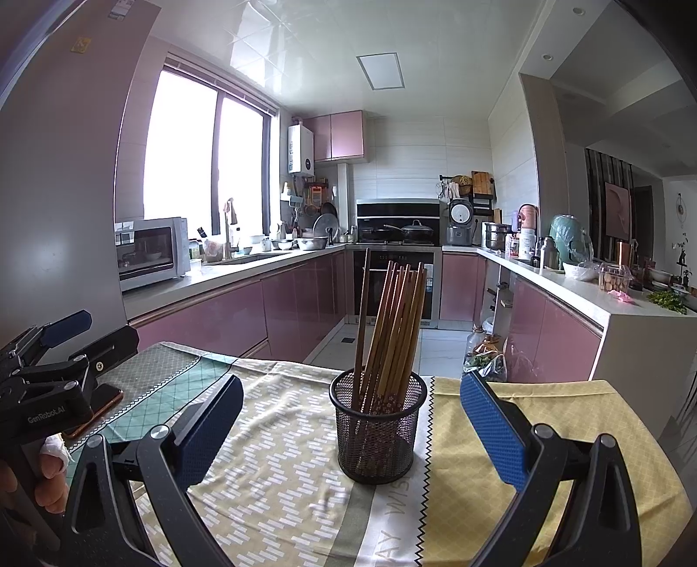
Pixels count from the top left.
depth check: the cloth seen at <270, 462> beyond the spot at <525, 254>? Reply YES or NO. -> NO
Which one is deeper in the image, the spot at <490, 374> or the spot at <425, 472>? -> The spot at <490, 374>
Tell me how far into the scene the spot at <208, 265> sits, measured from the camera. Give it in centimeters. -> 143 cm
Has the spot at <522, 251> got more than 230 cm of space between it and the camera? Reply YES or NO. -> NO
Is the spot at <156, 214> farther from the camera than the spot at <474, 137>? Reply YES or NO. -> NO
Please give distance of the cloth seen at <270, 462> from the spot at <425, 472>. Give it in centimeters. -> 17 cm
